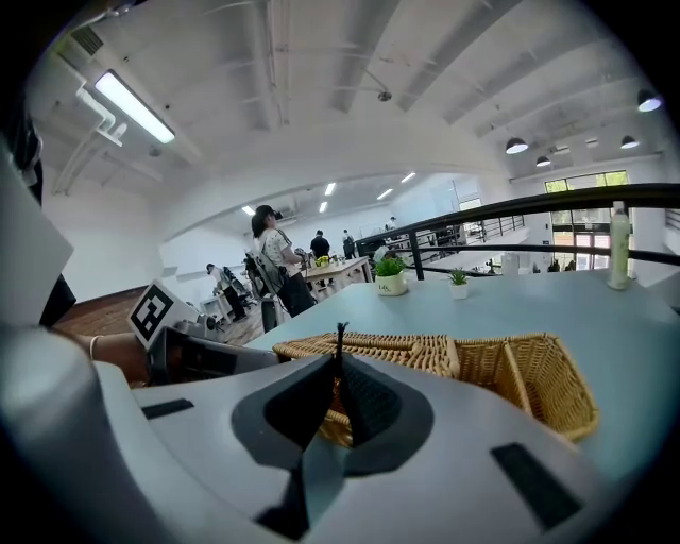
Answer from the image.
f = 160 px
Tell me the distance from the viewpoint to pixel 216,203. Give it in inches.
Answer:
From the lens, pixel 216,203 is about 83.6 in away.
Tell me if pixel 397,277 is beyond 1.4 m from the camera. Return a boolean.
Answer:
false
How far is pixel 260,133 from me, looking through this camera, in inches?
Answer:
The distance from the camera to pixel 260,133 is 78.2 in.
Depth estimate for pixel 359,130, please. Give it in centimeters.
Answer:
The distance between the lens and pixel 359,130 is 230.1 cm.
